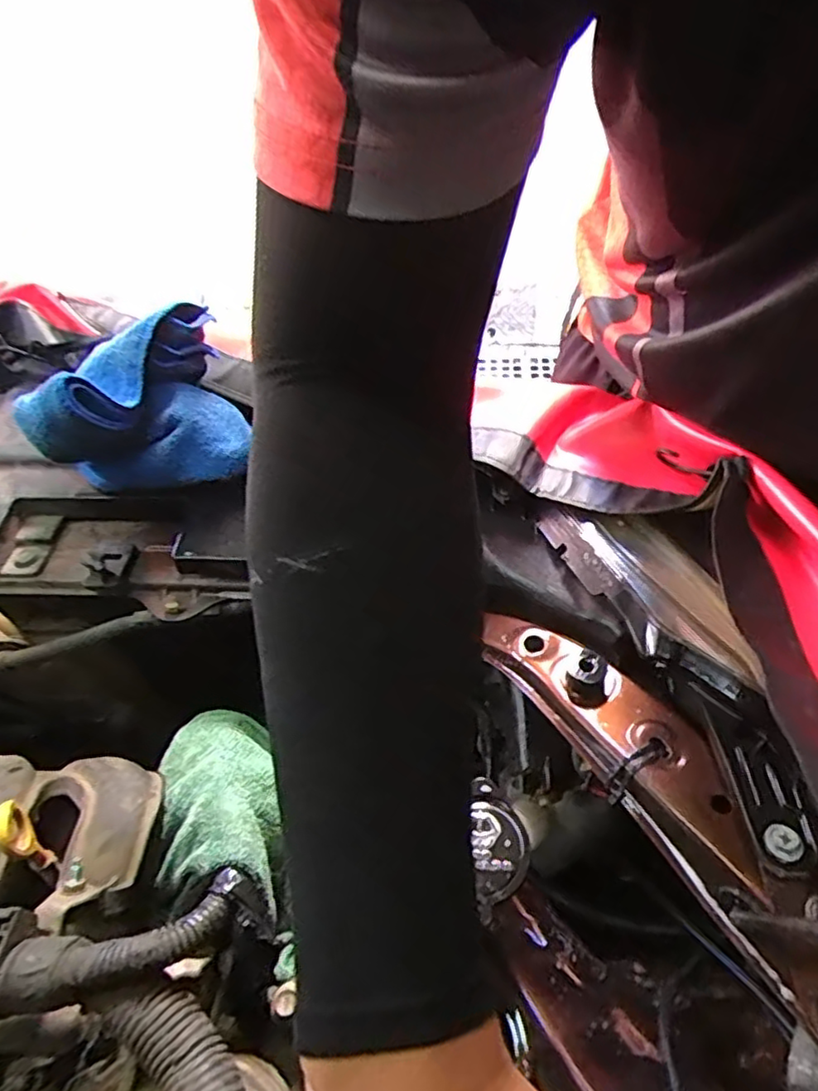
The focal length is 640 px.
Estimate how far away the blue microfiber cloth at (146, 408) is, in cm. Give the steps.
Opposite edges: (16, 423), (211, 350)
Actual size ≈ 17.1 cm
Apparent size = √((211 - 16)² + (423 - 350)²) = 208 px
Distance = focal length × actual size / apparent size = 640 × 17.1 / 208 = 52.6 cm
